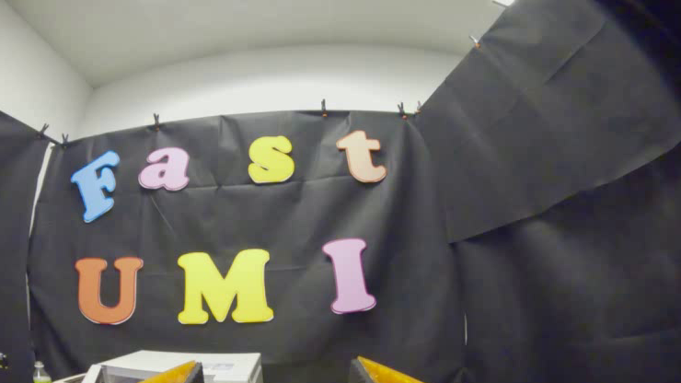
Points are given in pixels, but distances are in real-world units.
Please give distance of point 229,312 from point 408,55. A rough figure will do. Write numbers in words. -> Two hundred sixty-three centimetres.
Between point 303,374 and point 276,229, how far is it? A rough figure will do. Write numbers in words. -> Sixty-two centimetres.
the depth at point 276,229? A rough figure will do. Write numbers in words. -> One hundred nine centimetres.
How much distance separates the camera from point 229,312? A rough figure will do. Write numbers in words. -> Eighty-nine centimetres.
